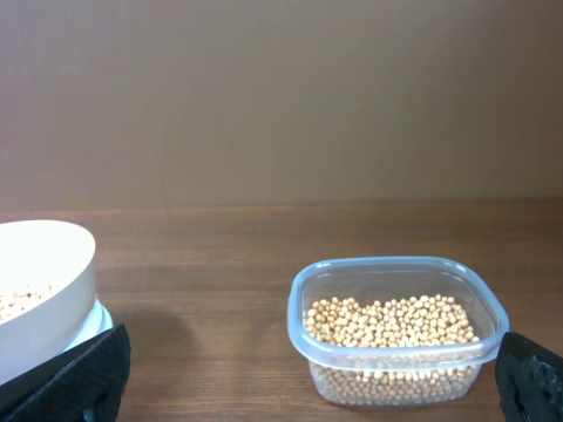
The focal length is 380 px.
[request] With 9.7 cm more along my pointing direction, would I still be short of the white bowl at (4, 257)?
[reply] Yes.
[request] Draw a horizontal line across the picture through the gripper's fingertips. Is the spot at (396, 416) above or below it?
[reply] Below.
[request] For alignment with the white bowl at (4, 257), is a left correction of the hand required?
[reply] Yes.
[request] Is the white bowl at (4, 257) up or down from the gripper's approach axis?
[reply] Down.
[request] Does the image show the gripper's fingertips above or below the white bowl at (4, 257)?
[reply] Below.
